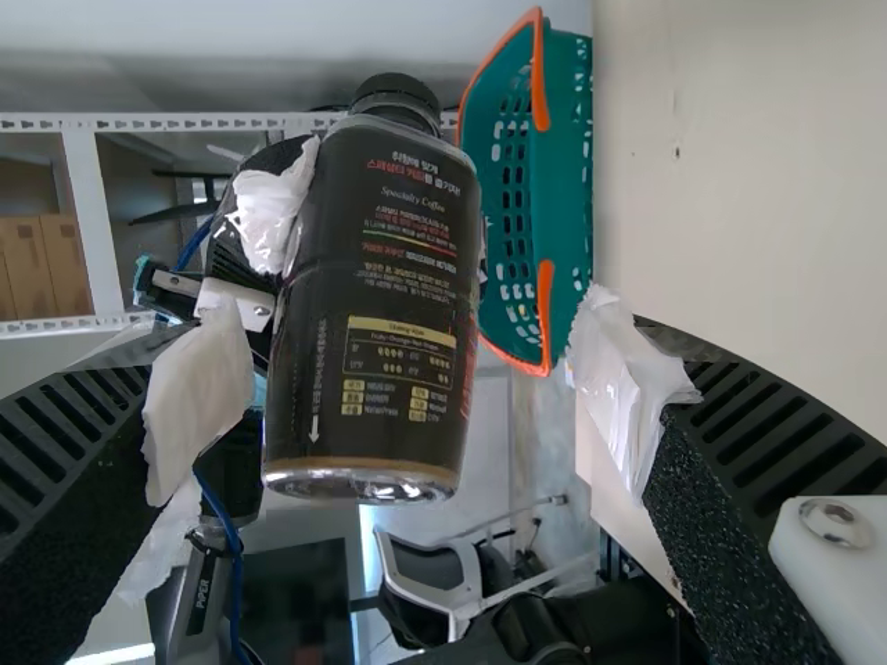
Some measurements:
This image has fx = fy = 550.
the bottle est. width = 64 mm
